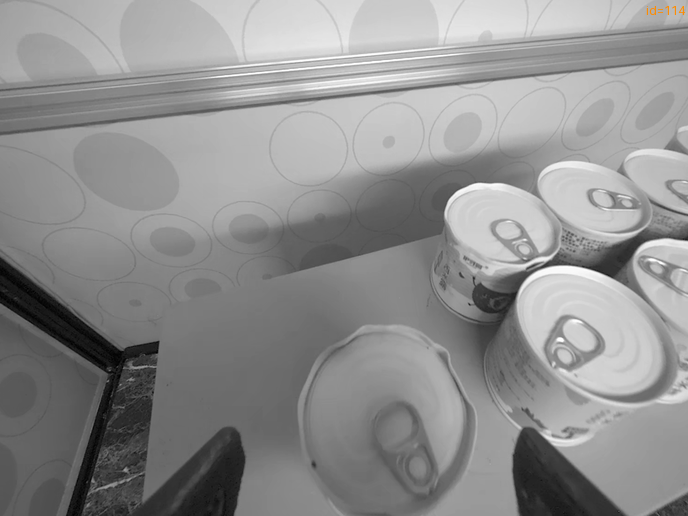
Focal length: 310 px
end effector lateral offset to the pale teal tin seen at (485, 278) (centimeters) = right: 6.9
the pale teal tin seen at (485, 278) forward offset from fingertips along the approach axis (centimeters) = 10.8
